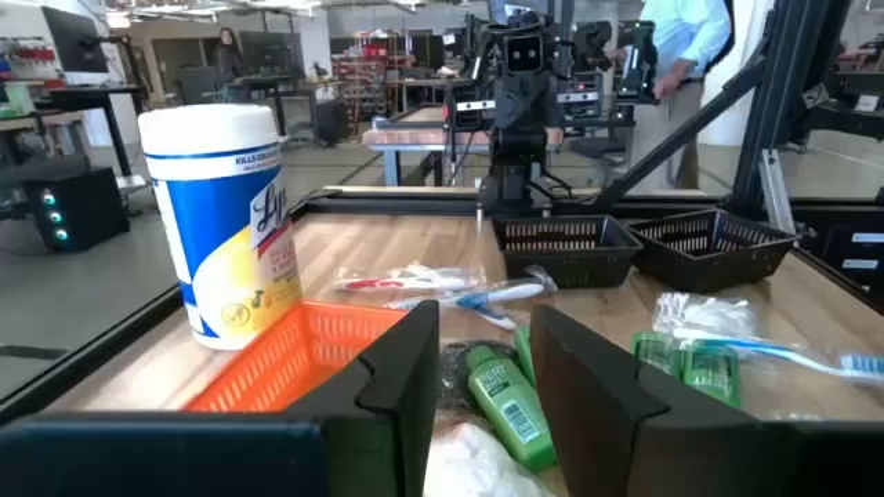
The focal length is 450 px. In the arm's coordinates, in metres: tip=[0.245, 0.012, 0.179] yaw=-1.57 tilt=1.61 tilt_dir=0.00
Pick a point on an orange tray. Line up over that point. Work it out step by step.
Orange tray: pixel (318, 337)
Going straight down, the gripper lands: below the picture
Gap right in the picture ≈ -0.120 m
Gap up in the picture ≈ 0.243 m
Picture right, in the arm's axes = (cos(yaw), sin(yaw)) = (cos(-1.57), sin(-1.57)) = (0.001, -1.000)
Picture up, in the arm's axes = (-sin(yaw), cos(yaw)) = (1.000, 0.001)
Move = gap right × picture right + gap up × picture up = -0.120 × (0.001, -1.000) + 0.243 × (1.000, 0.001) = (0.243, 0.120) m
Target = tip + move = (0.245, 0.012) + (0.243, 0.120) = (0.488, 0.132) m
Distance to move = √(0.243² + 0.120²) = 0.271 m
Lined up before moving (within 0.02 m)? 0.271 ≥ 0.02, so no
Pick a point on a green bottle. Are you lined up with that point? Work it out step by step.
Green bottle: pixel (504, 394)
Going straight down, the gripper lands: below the picture
Gap right in the picture ≈ 0.030 m
Gap up in the picture ≈ 0.166 m
Picture right, in the arm's axes = (cos(yaw), sin(yaw)) = (cos(-1.57), sin(-1.57)) = (0.001, -1.000)
Picture up, in the arm's axes = (-sin(yaw), cos(yaw)) = (1.000, 0.001)
Move = gap right × picture right + gap up × picture up = 0.030 × (0.001, -1.000) + 0.166 × (1.000, 0.001) = (0.166, -0.030) m
Target = tip + move = (0.245, 0.012) + (0.166, -0.030) = (0.411, -0.018) m
Distance to move = √(0.166² + (-0.030)²) = 0.169 m
Lined up (within 0.02 m)? 0.169 ≥ 0.02, so no
